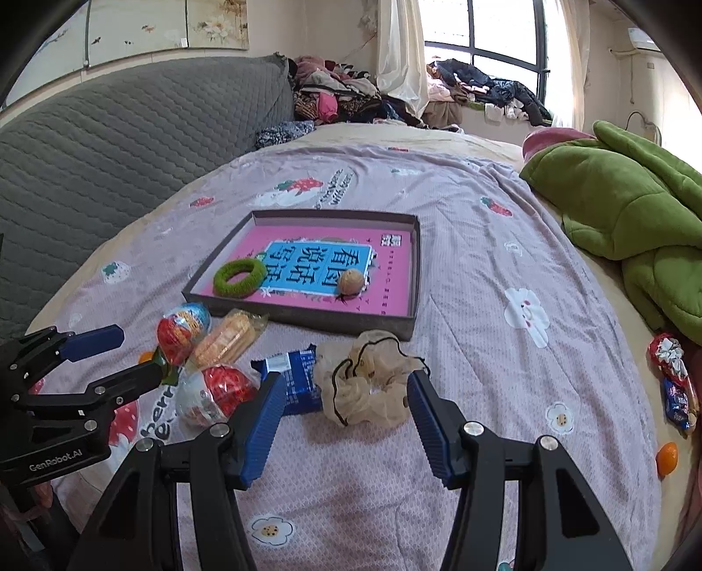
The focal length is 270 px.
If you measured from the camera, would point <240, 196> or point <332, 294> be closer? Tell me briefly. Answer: Point <332, 294>, I think.
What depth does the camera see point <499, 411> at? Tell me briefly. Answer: About 20.3 centimeters from the camera.
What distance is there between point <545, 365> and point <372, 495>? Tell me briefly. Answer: They're about 21.8 centimeters apart.
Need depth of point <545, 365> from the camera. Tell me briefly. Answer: Its depth is about 22.9 centimeters.
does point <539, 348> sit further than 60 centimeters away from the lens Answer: Nope.
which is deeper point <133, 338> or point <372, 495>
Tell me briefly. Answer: Point <133, 338> sits farther back.
